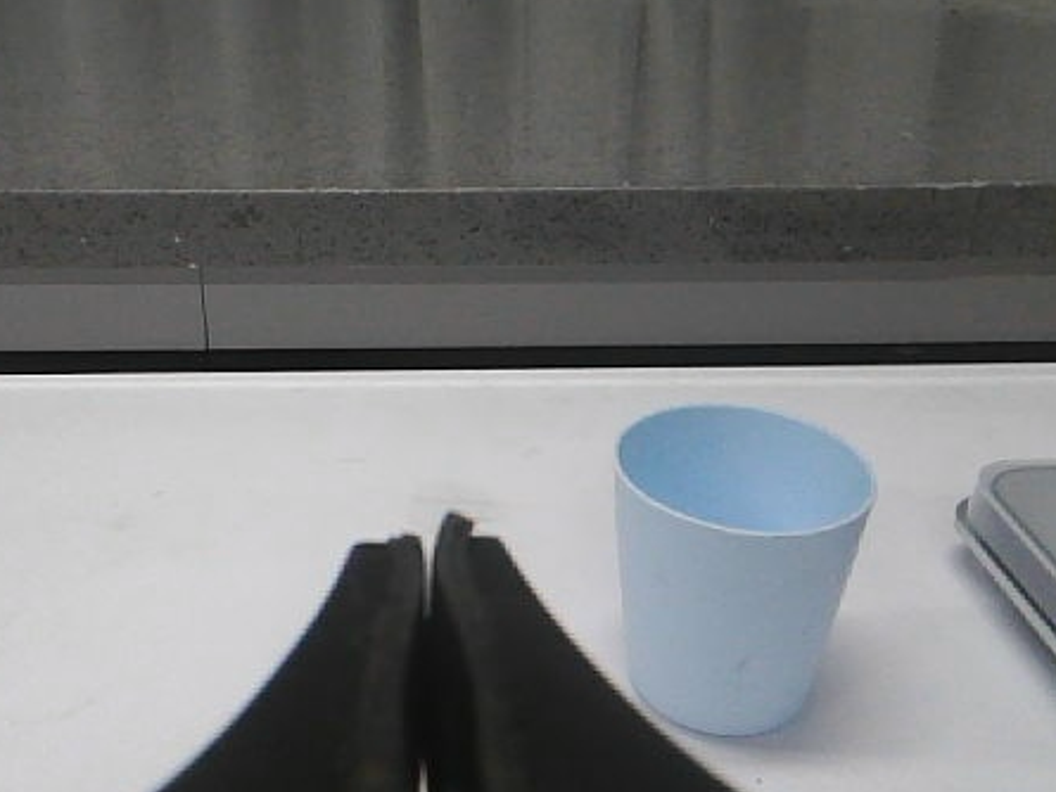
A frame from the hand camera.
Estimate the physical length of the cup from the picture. 10.4 cm.
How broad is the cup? 6.7 cm.
